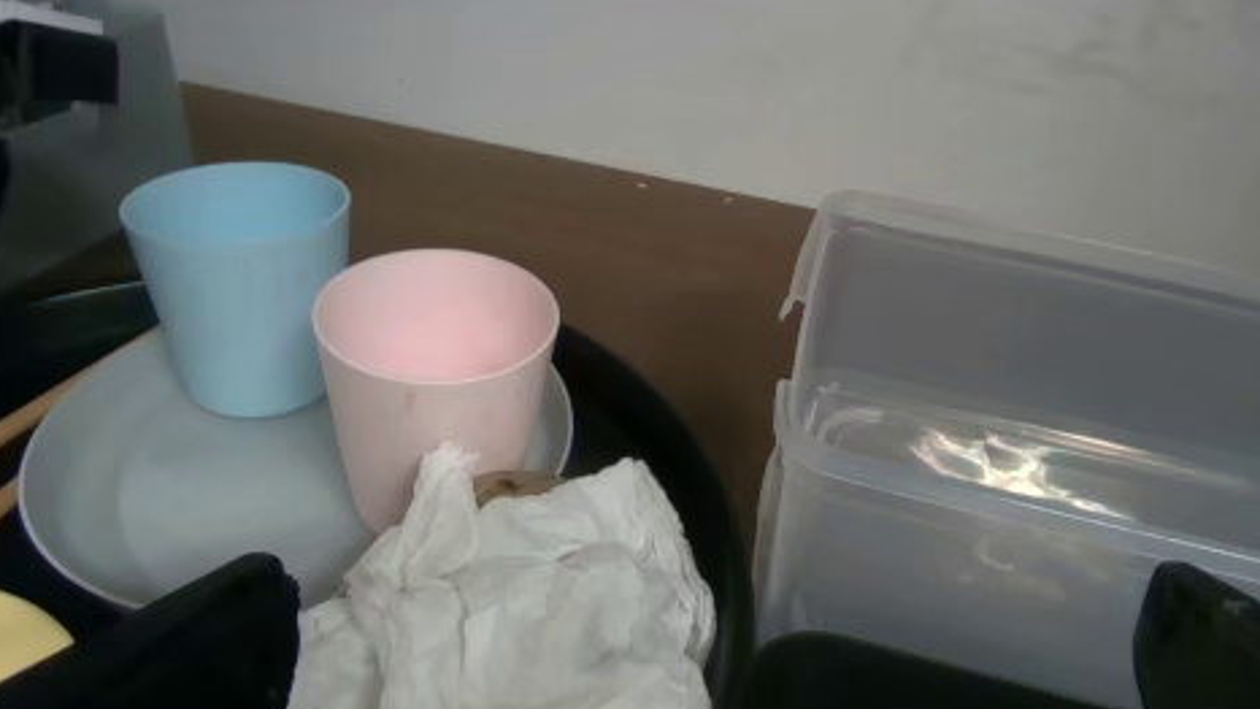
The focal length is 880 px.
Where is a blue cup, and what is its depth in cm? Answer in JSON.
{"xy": [271, 247], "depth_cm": 30.8}
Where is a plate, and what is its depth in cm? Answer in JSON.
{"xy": [163, 488], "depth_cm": 31.5}
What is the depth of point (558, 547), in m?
0.257
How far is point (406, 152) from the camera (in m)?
0.621
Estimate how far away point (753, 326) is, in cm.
48.0
